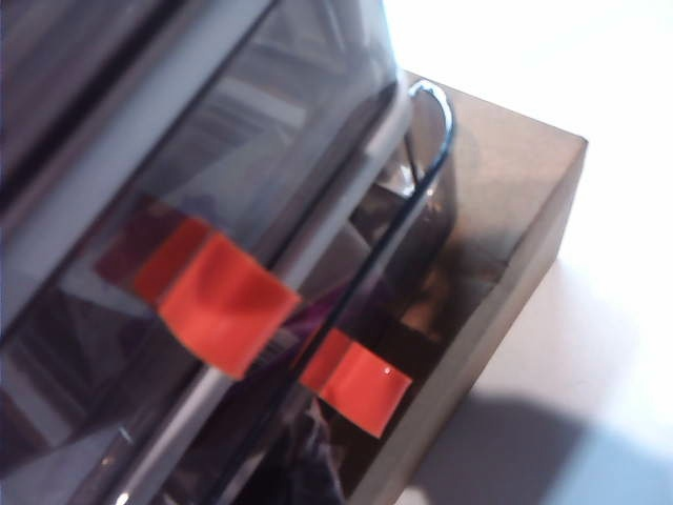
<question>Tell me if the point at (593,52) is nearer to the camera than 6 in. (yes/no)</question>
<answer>no</answer>
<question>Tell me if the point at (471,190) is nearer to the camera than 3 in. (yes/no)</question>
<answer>no</answer>
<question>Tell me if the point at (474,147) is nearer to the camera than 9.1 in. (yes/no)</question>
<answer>yes</answer>
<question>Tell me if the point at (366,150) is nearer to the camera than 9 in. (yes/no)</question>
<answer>yes</answer>
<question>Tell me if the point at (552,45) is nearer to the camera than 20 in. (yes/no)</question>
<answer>yes</answer>
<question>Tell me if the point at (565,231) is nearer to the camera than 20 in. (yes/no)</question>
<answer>yes</answer>
